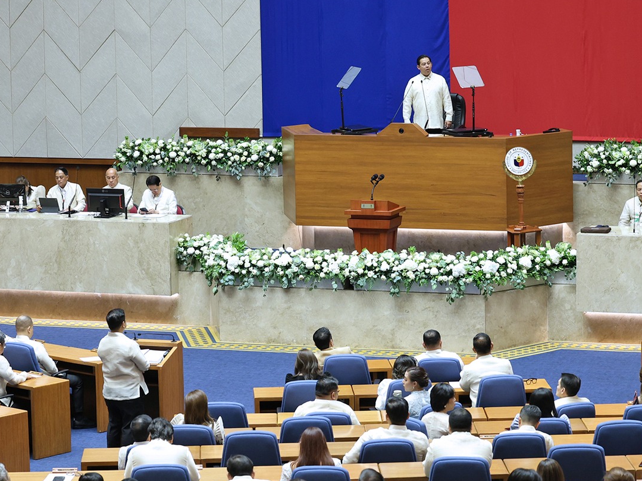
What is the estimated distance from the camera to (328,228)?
33.4 metres

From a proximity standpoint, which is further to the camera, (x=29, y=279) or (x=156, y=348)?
(x=29, y=279)

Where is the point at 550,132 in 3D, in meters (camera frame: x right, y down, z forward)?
(2.79, -1.32, 31.02)

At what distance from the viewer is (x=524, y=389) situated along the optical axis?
19948mm

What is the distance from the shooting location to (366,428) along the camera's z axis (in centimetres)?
1779

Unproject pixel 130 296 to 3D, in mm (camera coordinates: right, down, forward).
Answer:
(-2136, 634, 28750)

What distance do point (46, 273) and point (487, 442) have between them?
46.7ft

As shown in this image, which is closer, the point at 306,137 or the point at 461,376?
the point at 461,376

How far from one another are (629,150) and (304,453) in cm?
1762

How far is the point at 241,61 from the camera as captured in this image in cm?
3715

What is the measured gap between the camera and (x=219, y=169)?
3466 centimetres

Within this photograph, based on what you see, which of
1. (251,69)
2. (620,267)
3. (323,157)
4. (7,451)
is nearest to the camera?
(7,451)

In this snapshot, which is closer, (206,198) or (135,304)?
(135,304)

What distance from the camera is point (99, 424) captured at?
22246 mm

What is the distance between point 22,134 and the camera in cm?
3916

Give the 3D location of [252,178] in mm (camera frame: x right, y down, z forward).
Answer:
(-918, -830, 34304)

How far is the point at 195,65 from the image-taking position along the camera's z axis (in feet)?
123

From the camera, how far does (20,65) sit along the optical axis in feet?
128

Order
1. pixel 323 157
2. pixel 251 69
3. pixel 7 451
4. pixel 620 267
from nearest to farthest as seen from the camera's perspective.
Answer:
pixel 7 451
pixel 620 267
pixel 323 157
pixel 251 69

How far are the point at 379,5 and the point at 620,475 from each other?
77.5 feet

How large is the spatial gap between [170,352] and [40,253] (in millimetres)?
7649

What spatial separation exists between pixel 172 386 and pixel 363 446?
6111 millimetres

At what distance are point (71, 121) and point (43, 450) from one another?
18.2 m
